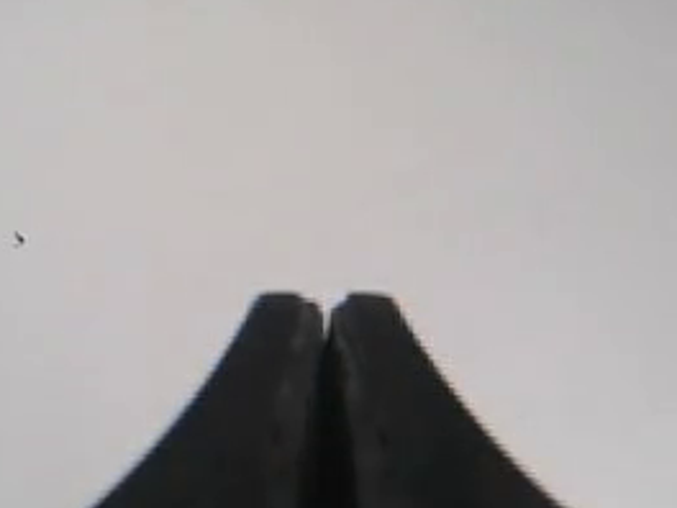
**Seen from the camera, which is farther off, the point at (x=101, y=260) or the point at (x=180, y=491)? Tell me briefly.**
The point at (x=101, y=260) lies farther out.

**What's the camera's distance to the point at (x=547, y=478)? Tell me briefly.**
Approximately 35.1 centimeters.

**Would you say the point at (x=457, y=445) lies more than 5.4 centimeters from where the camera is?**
yes

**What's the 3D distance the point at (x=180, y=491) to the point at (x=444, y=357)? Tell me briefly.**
It's about 30.7 centimeters.

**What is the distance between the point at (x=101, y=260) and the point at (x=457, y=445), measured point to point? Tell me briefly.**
About 34.5 centimeters, straight-line.

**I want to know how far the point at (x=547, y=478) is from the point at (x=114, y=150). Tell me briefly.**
Estimated: 20.8 centimeters.

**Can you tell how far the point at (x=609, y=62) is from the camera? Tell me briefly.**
Estimated at 50.6 centimeters.

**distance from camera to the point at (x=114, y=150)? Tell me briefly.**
About 47.0 centimeters from the camera.

